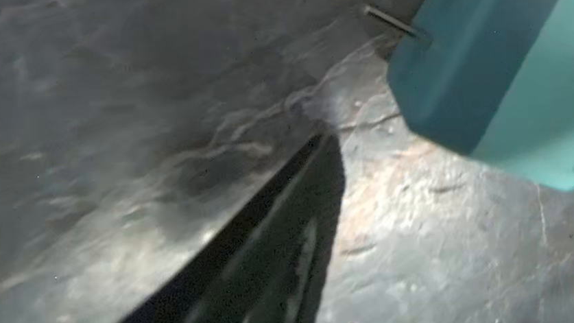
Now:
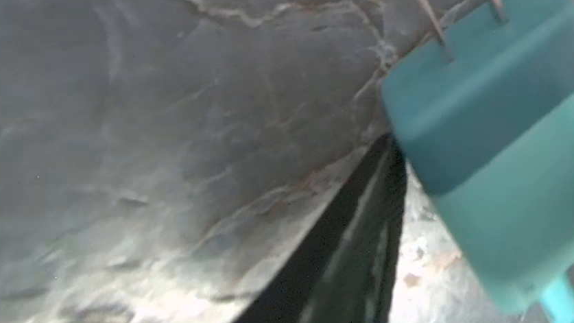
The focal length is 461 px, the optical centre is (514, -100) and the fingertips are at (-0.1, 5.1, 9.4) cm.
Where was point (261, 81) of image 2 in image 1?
out of view
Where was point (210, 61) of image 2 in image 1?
out of view
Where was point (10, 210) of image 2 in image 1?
[162, 62]
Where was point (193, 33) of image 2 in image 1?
out of view
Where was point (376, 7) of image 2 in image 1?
out of view
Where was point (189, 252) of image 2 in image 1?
[312, 92]
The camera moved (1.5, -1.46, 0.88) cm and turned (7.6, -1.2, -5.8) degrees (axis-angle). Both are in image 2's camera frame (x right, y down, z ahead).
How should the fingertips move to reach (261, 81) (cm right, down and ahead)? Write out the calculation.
In image 1: out of view, so can't triangulate
Depth by eye ≈ 9.0 cm
Right of the camera ≈ -5.0 cm
Down from the camera ≈ 3.3 cm
From the fingertips = (right, down, depth) - fingertips = (-5.0, 3.3, 9.0) - (-0.1, 5.1, 9.4) = (-4.9, -1.8, -0.4) cm
Between the fingers? maybe
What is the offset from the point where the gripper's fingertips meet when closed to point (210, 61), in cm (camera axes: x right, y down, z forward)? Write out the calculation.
In image 1: out of view, so can't triangulate
Depth by eye ≈ 8.6 cm
Right of the camera ≈ -5.7 cm
Down from the camera ≈ 2.8 cm
From the fingertips = (right, down, depth) - fingertips = (-5.7, 2.8, 8.6) - (-0.1, 5.1, 9.4) = (-5.6, -2.3, -0.8) cm
Between the fingers? no
